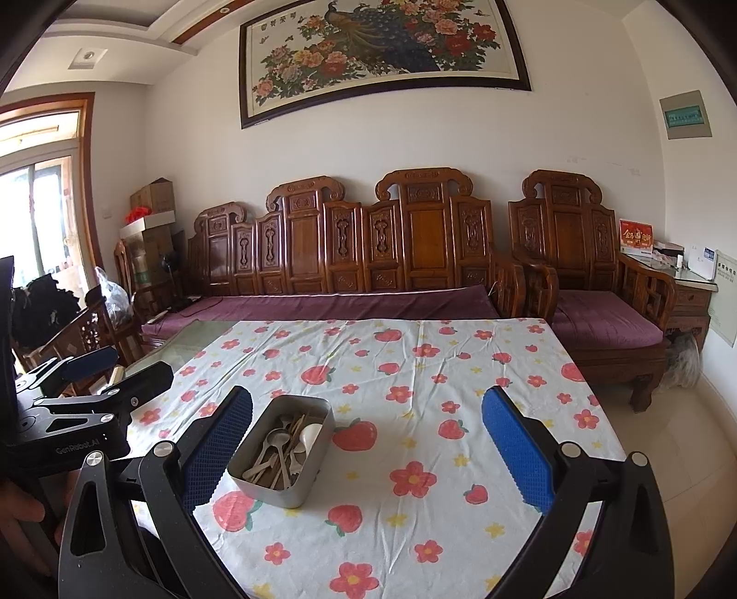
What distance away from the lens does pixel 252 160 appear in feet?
5.148

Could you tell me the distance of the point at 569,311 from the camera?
96.3cm

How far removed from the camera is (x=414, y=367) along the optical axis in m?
0.650

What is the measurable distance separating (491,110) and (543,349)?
51.57 inches

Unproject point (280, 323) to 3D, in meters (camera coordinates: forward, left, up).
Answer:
(0.974, 0.304, -0.043)

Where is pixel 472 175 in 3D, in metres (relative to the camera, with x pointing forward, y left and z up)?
(1.322, -0.564, 0.722)

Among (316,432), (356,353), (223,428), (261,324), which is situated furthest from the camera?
(261,324)

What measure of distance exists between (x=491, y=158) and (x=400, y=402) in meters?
1.367

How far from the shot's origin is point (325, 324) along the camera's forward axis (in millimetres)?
923

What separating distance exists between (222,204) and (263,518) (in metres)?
1.968

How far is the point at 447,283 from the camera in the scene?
1436 mm

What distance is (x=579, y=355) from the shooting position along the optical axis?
814 millimetres

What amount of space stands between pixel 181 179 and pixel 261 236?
3.270 ft

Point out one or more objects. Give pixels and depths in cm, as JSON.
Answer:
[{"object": "tin", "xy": [294, 489], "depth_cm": 32.2}]

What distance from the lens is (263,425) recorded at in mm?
459

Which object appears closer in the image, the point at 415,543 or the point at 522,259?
the point at 415,543

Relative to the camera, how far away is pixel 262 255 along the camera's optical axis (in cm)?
169.6

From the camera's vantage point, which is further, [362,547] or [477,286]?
[477,286]
